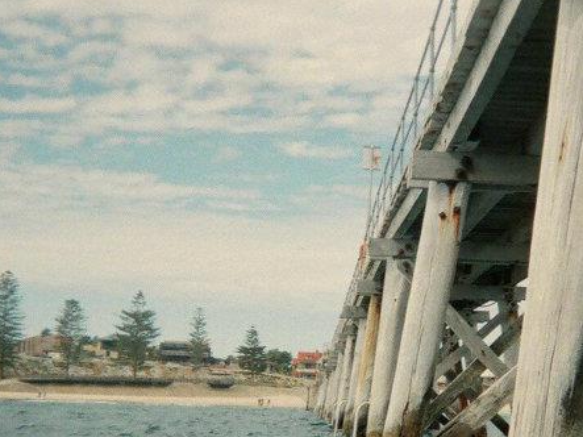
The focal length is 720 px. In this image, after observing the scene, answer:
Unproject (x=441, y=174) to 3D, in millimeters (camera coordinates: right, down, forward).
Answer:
(1770, -517, 8407)

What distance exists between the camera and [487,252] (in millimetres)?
12807

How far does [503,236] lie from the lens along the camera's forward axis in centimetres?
1323

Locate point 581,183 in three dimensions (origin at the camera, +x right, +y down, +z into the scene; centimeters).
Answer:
(159, -20, 383)

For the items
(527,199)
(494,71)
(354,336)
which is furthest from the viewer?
(354,336)

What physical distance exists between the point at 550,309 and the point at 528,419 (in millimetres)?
618

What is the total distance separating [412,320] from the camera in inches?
353

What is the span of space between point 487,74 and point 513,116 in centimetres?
189

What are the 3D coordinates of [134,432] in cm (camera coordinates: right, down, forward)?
(-529, 736, 2518)

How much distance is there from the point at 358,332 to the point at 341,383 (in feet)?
11.1

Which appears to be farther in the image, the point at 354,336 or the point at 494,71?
the point at 354,336

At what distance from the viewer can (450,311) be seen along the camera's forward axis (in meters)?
9.99

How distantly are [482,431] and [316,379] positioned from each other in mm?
26668

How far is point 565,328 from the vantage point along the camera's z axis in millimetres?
3737

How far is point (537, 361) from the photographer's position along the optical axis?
3815 mm

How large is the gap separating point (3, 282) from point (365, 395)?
66.3m

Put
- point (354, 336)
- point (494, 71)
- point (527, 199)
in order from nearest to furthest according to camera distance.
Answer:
point (494, 71)
point (527, 199)
point (354, 336)

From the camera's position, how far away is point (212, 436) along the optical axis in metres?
23.7

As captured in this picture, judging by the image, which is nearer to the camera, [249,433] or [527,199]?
[527,199]

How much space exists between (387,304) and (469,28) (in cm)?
753

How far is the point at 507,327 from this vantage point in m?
13.3

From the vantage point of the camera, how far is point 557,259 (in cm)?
381
